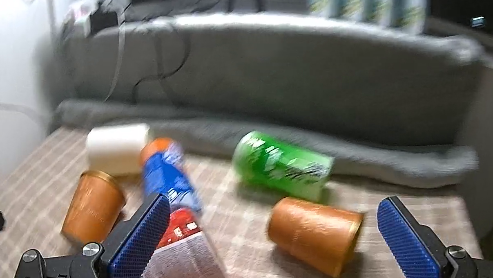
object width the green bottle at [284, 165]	6.2 cm
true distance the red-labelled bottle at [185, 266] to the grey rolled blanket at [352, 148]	26.1 cm
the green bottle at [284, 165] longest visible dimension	12.1 cm
